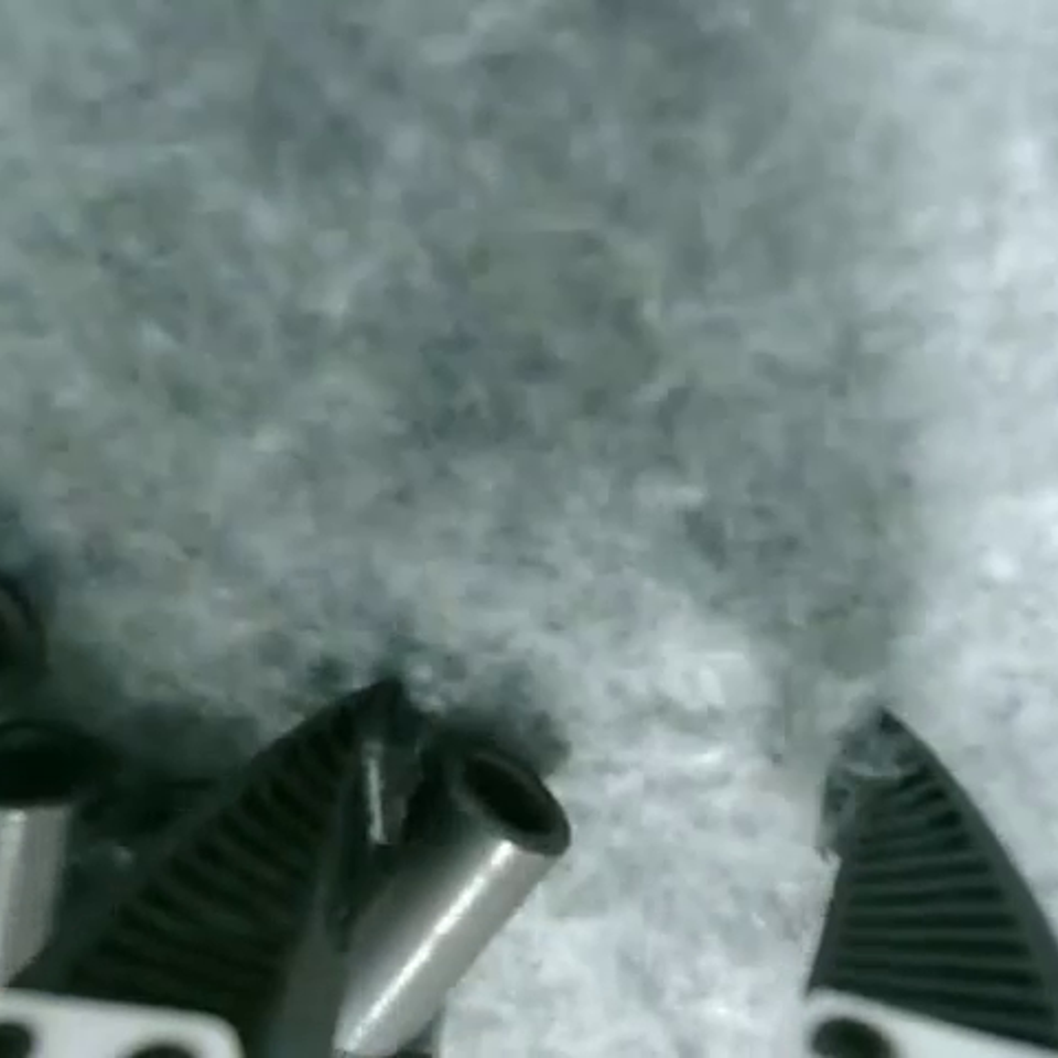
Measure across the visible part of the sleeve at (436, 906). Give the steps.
Real size ≈ 1.5 cm
Edge pixels: (370, 876), (494, 934)
Apparent size = √((494 − 370)² + (934 − 876)²) = 137 px
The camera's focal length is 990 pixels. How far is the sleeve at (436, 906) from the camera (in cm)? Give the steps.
Distance = focal length × real size / apparent size = 990 × 1.5 / 137 = 10.8 cm
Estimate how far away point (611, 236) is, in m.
0.10
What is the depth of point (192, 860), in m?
0.09
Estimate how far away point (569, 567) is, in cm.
10.6
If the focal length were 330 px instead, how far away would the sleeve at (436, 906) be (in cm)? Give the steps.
Distance = focal length × real size / apparent size = 330 × 1.5 / 137 = 3.6 cm
